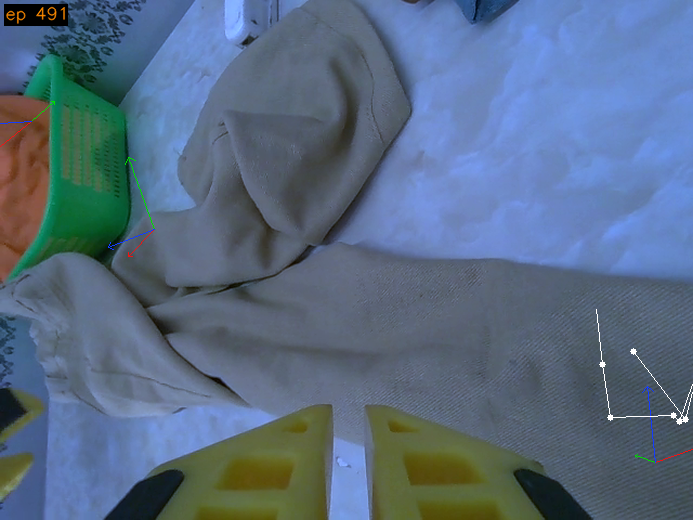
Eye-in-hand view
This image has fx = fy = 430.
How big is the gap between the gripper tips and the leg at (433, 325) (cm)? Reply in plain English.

14.1 cm, roughly.

